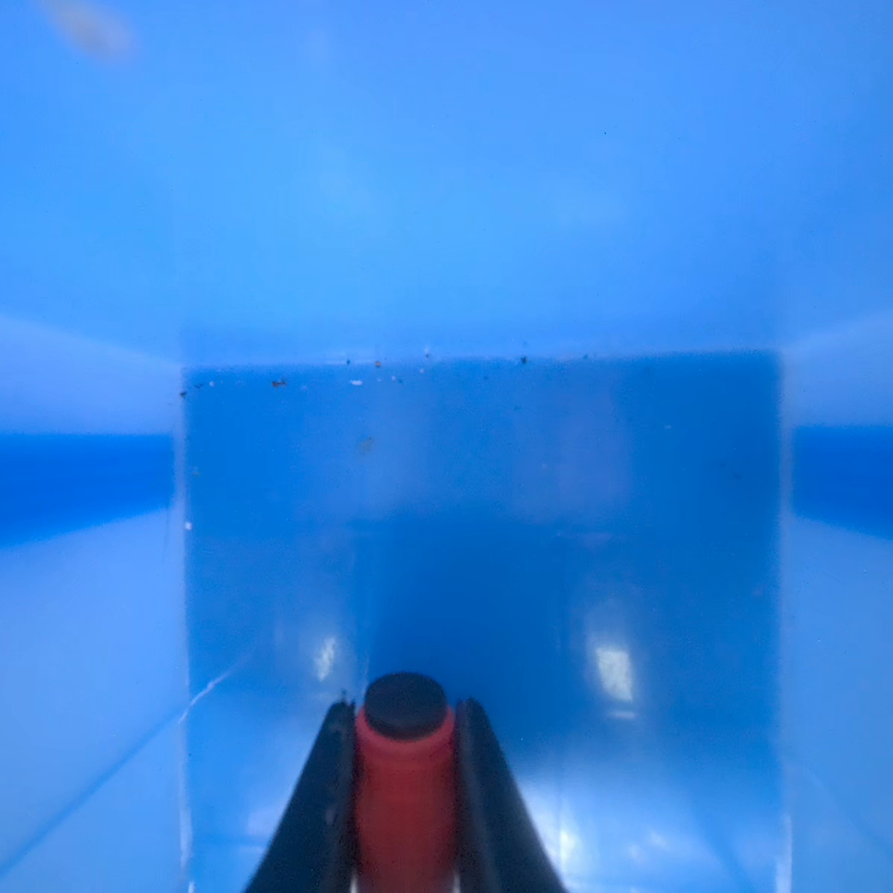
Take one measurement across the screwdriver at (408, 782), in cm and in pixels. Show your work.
Physical span ≈ 1.4 cm
Edge pixels: (356, 782), (456, 782)
Span in the image = 456 − 356 = 100 px
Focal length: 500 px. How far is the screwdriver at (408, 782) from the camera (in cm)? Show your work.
Depth = focal length × physical span / span in the image = 500 × 1.4 / 100 = 7.0 cm
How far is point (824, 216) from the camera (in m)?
0.054
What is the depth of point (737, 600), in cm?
9.9
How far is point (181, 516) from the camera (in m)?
0.111
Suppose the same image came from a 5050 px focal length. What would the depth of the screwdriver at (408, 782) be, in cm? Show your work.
Depth = focal length × physical span / span in the image = 5050 × 1.4 / 100 = 70.7 cm
